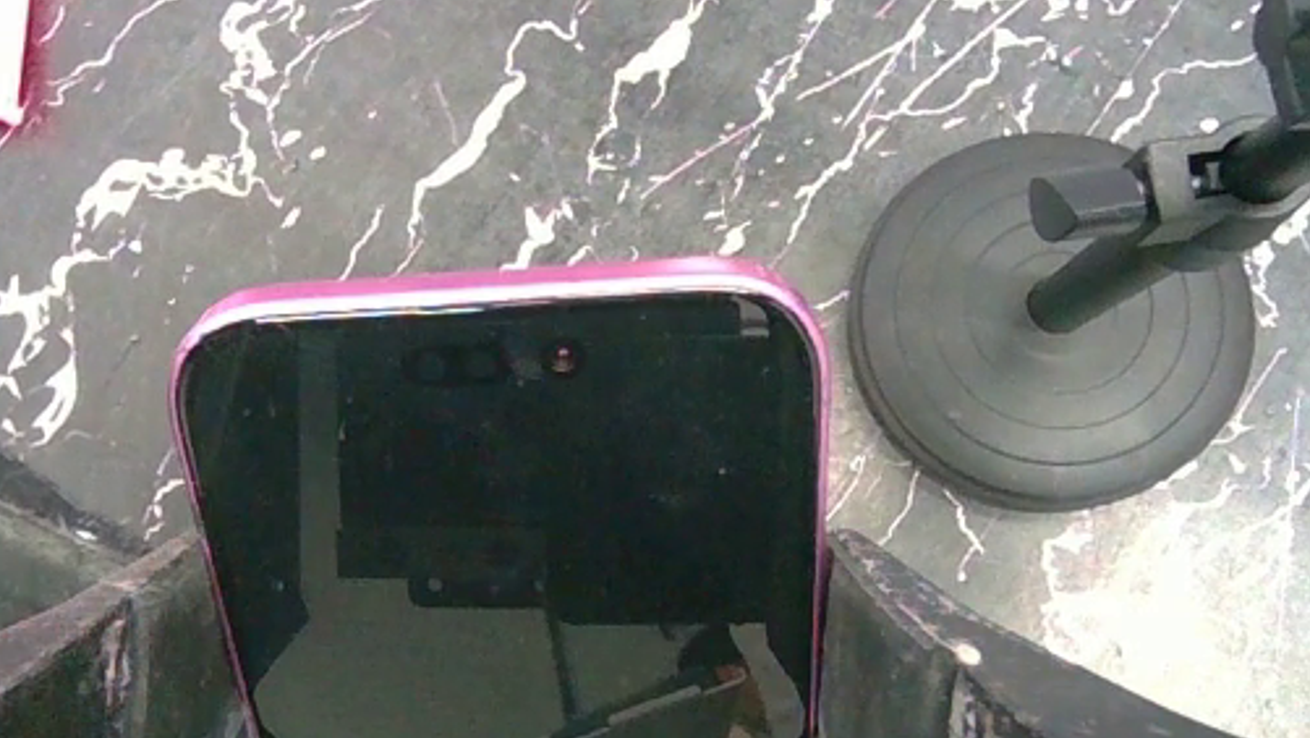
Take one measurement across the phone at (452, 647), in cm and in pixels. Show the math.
Real span ≈ 7.0 cm
Opposite edges: (231, 647), (817, 647)
Span in pixels = 817 − 231 = 586 px
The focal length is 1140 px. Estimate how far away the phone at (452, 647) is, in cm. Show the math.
Distance = focal length × real span ÷ span in pixels = 1140 × 7.0 ÷ 586 = 13.6 cm
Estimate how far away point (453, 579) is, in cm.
13.1
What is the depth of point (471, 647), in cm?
13.5
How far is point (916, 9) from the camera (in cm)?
35.9
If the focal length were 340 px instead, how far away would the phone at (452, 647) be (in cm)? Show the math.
Distance = focal length × real span ÷ span in pixels = 340 × 7.0 ÷ 586 = 4.1 cm
